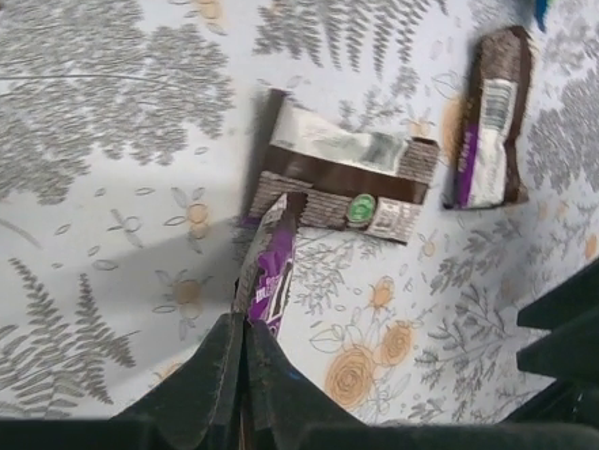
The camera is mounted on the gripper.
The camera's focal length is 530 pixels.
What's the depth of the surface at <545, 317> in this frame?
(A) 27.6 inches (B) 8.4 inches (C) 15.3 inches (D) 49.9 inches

(C) 15.3 inches

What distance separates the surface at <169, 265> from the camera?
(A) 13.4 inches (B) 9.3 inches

(B) 9.3 inches

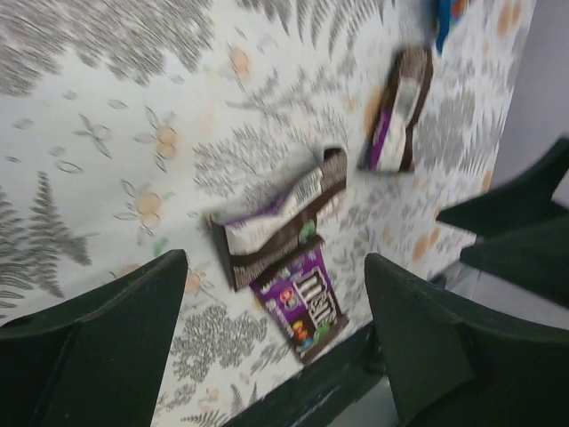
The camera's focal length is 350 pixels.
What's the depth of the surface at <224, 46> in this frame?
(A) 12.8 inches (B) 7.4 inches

(B) 7.4 inches

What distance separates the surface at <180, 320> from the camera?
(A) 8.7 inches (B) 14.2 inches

(A) 8.7 inches

